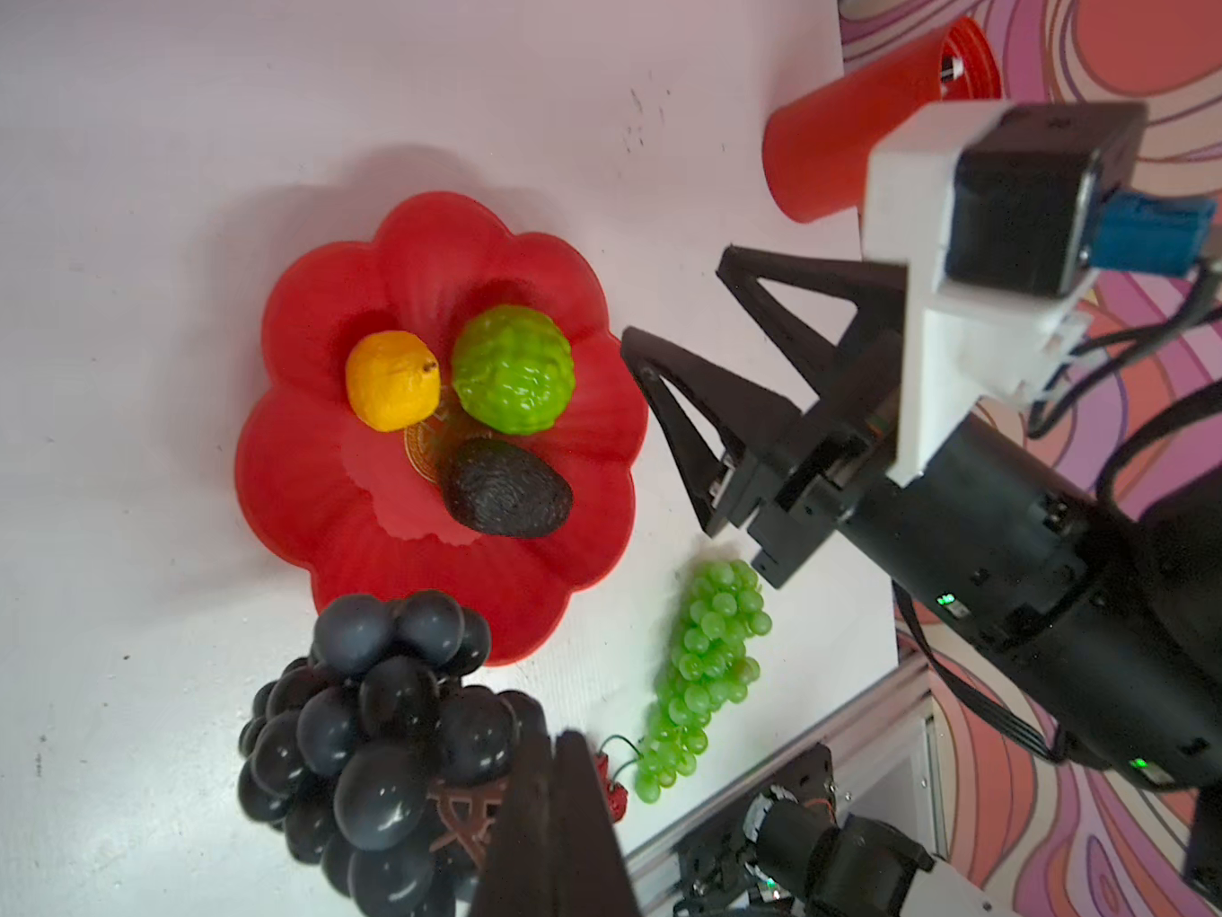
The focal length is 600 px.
From the camera, how far is the dark avocado? Measure in cm. 35.3
Hey, how wide's the small yellow fruit? Measure in cm. 5.2
teleop here, will the dark avocado fit between the pads at 10 cm open? (Y/N) Y
Compute the depth of the small yellow fruit in camera coordinates. Measure in cm. 32.0
camera to the fruit bowl distance pls
Measure in cm. 34.6
